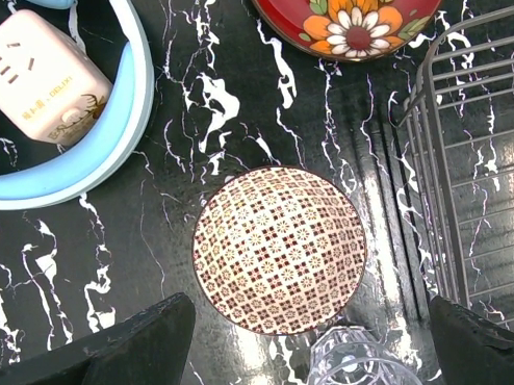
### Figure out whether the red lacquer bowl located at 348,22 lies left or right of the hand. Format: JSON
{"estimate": "right"}

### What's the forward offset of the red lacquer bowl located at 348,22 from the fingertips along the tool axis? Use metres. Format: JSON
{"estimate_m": 0.244}

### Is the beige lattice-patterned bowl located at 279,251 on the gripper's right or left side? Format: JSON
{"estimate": "left"}

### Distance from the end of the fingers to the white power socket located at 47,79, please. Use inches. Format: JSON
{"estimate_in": 8.9}

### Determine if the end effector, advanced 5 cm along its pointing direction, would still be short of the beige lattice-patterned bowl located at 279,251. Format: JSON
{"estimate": true}

